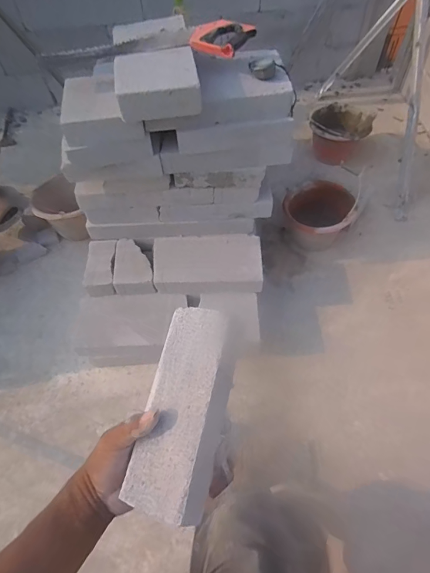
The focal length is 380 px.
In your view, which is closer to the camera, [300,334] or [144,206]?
[144,206]

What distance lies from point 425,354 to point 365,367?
0.768 feet

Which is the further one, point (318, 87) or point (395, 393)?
point (318, 87)

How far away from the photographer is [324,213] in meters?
1.50

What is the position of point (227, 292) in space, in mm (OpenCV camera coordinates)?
(44, 20, 1327)

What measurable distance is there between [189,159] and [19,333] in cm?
94.6

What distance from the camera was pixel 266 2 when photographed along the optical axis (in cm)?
198.6

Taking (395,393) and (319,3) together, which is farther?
(319,3)

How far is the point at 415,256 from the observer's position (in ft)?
5.47

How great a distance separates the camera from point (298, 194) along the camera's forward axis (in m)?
1.56

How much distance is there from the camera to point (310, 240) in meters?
1.66

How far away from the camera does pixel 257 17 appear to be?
6.635 feet

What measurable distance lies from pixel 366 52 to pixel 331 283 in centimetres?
160.5

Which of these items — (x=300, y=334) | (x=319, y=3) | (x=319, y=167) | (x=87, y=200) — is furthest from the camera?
(x=319, y=3)

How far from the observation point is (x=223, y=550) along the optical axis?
0.59 m

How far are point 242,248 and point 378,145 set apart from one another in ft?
3.37

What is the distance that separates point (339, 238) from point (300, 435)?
86.9cm

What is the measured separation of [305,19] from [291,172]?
3.011 feet

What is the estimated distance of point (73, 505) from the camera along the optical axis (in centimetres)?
36.6

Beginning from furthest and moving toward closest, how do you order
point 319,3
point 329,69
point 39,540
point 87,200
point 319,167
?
point 329,69
point 319,3
point 319,167
point 87,200
point 39,540

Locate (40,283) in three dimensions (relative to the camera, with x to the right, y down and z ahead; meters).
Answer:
(-0.724, -0.013, 1.571)

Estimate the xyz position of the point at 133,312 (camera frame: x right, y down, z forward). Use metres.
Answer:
(-0.294, 0.094, 1.371)

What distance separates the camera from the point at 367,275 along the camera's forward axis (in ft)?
5.23
